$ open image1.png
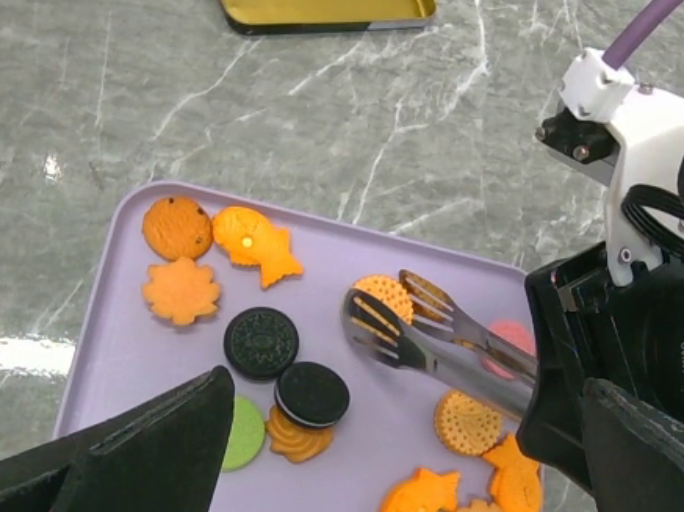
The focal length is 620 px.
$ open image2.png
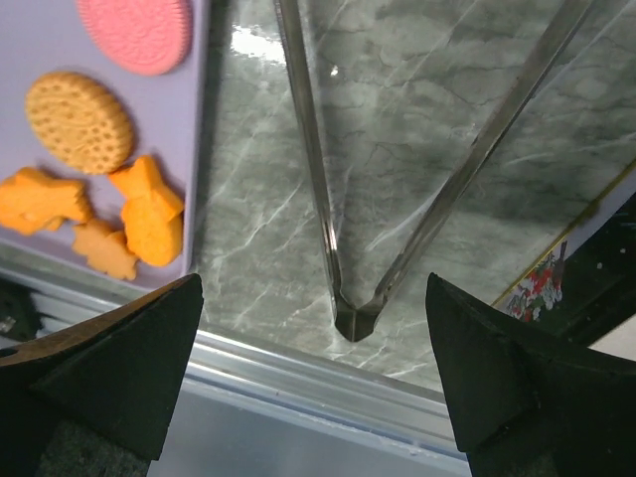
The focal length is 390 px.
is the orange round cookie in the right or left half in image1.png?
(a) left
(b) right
b
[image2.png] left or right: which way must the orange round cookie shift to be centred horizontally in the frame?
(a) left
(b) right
b
